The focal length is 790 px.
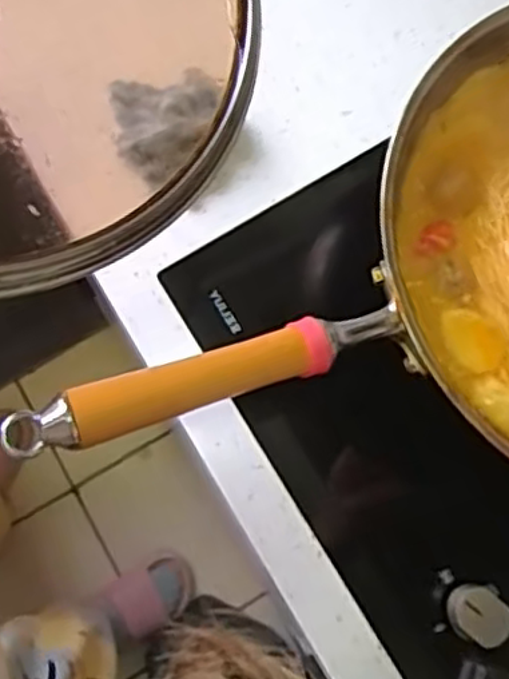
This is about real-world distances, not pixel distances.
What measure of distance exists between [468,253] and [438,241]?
0.020 metres

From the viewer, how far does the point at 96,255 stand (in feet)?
1.104

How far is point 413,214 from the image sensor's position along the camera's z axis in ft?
1.740

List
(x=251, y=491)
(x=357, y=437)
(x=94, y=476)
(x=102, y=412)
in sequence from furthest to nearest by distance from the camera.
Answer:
(x=94, y=476) > (x=357, y=437) > (x=251, y=491) > (x=102, y=412)

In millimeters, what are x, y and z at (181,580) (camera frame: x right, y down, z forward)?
(-127, 400, 1367)

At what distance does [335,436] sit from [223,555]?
1.910 ft

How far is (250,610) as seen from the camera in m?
1.362

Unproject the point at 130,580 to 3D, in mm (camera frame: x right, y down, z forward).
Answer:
(-212, 400, 1358)

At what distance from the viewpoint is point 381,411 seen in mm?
870

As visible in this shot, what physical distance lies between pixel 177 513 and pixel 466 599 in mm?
866

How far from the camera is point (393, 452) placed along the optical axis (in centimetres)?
87.3

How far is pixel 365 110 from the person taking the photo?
664mm

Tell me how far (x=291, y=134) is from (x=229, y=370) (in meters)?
0.289

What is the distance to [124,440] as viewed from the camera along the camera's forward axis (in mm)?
1404

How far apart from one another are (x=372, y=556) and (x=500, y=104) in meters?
0.509

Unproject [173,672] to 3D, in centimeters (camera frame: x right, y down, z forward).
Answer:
(-10.0, 39.0, 97.6)

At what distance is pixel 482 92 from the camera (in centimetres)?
54.6

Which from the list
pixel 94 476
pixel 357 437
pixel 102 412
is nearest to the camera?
pixel 102 412

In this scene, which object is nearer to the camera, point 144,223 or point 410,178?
point 144,223

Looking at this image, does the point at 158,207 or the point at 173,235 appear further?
the point at 173,235

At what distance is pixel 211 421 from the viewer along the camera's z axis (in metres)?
0.616

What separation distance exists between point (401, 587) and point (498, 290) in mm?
445

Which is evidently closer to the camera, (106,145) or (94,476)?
(106,145)
